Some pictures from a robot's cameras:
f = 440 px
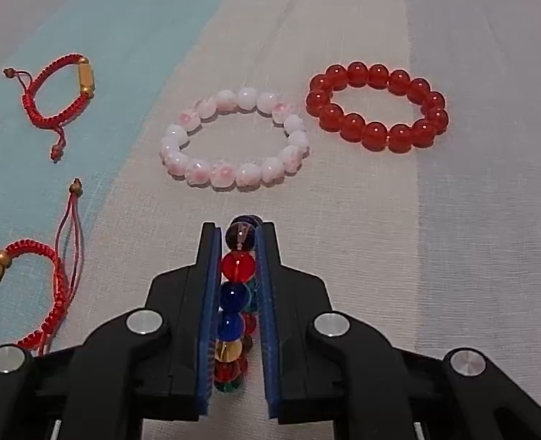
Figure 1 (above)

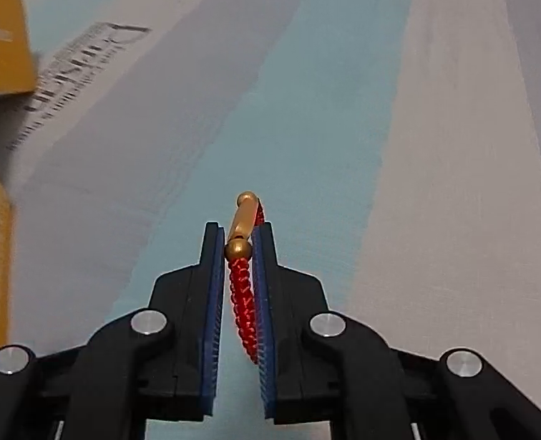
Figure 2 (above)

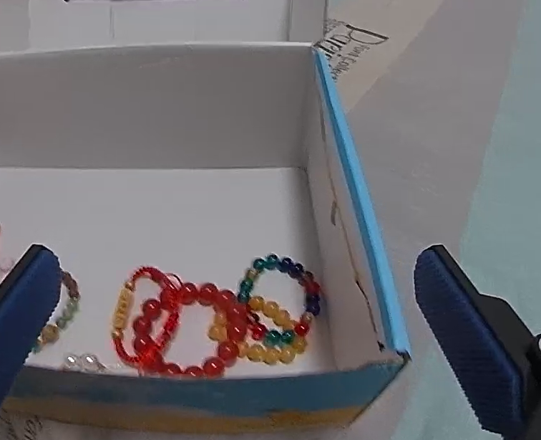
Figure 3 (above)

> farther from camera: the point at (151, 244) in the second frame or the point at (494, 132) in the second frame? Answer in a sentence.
From the camera's viewpoint, the farther of the point at (151, 244) in the second frame and the point at (494, 132) in the second frame is the point at (494, 132) in the second frame.
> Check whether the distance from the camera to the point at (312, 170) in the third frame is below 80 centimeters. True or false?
True.
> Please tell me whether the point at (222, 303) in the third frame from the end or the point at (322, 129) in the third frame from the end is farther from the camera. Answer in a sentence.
Between the point at (222, 303) in the third frame from the end and the point at (322, 129) in the third frame from the end, the greater distance from the camera belongs to the point at (322, 129) in the third frame from the end.
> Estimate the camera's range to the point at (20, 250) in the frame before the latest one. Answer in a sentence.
Measured from the camera, the point at (20, 250) in the frame before the latest one is 32.3 centimeters away.
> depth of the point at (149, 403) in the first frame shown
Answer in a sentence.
From where the picture was taken, the point at (149, 403) in the first frame shown is about 7.1 centimeters away.
